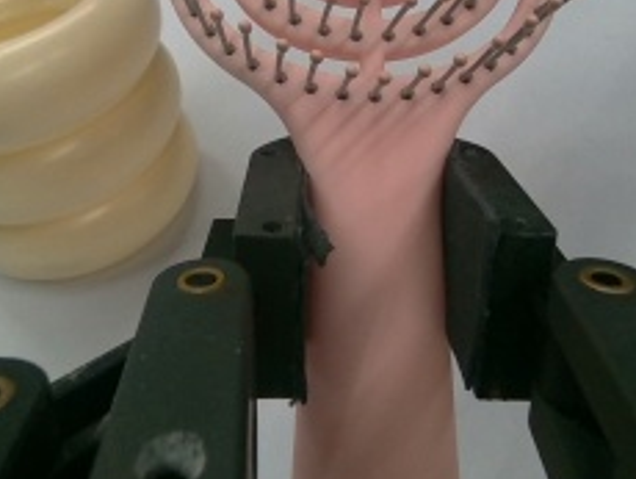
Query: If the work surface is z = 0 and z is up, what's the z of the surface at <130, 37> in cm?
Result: 8.7 centimeters
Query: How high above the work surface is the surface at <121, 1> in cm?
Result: 9.5 centimeters
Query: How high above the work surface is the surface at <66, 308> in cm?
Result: 0.0 centimeters
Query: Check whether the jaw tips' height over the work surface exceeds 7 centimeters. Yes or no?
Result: yes
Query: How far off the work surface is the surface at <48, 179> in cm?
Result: 5.6 centimeters
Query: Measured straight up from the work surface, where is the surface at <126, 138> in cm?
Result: 5.8 centimeters
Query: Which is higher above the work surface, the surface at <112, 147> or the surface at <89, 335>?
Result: the surface at <112, 147>
